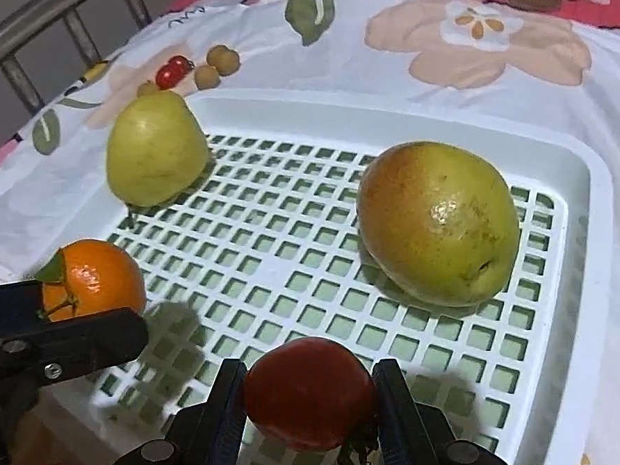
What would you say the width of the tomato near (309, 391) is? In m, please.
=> 0.03 m
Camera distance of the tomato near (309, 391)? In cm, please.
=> 10 cm
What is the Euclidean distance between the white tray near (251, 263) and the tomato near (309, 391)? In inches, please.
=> 5 in
